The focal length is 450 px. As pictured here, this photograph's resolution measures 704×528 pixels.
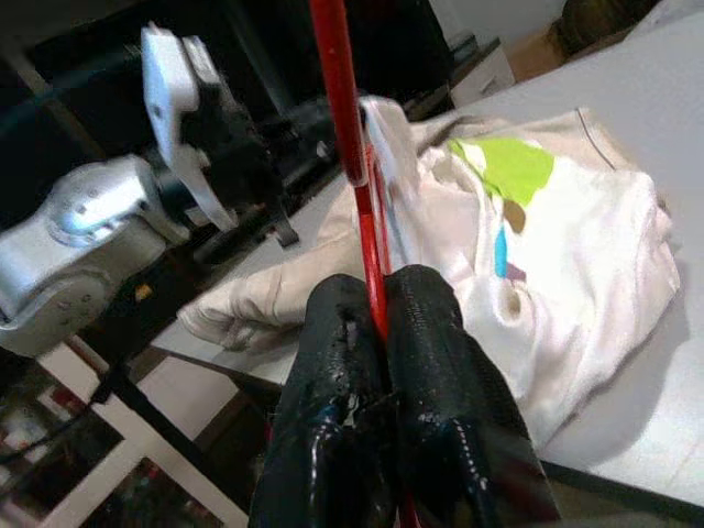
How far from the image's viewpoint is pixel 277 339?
46.4 centimetres

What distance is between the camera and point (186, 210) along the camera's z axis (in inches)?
10.79

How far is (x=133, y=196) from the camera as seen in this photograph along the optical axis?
25.9 cm

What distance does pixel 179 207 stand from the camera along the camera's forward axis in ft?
0.890

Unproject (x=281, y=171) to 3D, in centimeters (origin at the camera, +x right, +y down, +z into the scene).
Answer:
(-4.6, -5.8, 28.7)

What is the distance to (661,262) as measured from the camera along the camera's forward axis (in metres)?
0.250

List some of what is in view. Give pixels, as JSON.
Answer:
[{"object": "bar", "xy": [339, 89]}]

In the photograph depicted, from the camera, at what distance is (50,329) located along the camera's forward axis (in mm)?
261

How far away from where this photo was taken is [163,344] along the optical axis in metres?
0.642

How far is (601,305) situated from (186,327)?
0.413 meters

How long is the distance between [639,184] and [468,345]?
0.264 m

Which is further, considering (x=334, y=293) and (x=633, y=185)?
(x=633, y=185)

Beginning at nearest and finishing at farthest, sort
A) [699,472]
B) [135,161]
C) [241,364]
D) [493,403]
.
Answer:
[493,403]
[699,472]
[135,161]
[241,364]

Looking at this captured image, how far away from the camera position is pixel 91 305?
270 millimetres

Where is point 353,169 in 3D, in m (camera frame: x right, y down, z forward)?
(0.000, -0.018, 0.087)

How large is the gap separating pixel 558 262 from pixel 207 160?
21.8cm

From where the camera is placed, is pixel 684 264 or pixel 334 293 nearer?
pixel 334 293

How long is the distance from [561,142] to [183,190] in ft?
1.097
